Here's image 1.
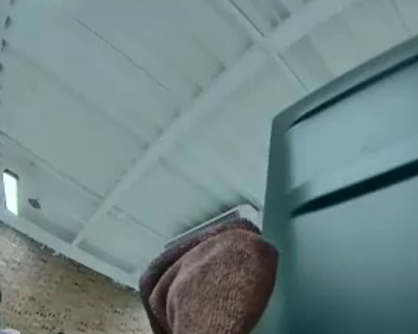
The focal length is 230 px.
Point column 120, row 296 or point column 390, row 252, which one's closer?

Point column 390, row 252.

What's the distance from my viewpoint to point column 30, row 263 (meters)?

2.91 meters.

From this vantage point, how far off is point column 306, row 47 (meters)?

1.31 meters.

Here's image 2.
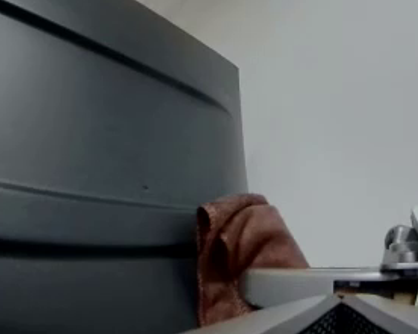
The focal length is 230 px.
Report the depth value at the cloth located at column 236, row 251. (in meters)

0.16 meters.

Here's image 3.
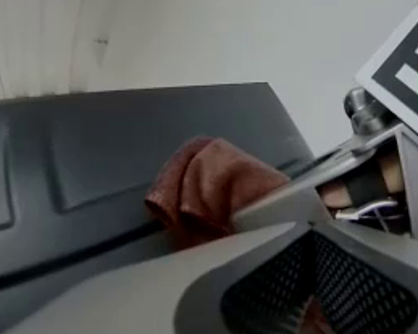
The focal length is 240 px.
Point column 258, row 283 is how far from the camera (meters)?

0.08 meters.

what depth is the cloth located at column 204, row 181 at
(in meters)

0.17 meters.

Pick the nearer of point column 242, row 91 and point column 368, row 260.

Point column 368, row 260.

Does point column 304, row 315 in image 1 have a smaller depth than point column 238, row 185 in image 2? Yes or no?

Yes.

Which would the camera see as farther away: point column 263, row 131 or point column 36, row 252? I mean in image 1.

Point column 36, row 252.

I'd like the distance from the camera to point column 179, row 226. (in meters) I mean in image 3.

0.18 meters.

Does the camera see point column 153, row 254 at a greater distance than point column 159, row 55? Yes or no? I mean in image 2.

No.

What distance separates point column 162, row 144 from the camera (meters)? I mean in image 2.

0.19 meters.

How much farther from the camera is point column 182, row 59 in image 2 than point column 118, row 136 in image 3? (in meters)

0.03 meters.

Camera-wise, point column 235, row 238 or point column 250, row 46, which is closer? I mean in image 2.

Point column 235, row 238.

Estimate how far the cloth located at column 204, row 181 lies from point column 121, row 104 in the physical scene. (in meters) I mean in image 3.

0.11 meters.

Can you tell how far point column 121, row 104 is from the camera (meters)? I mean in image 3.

0.22 meters.

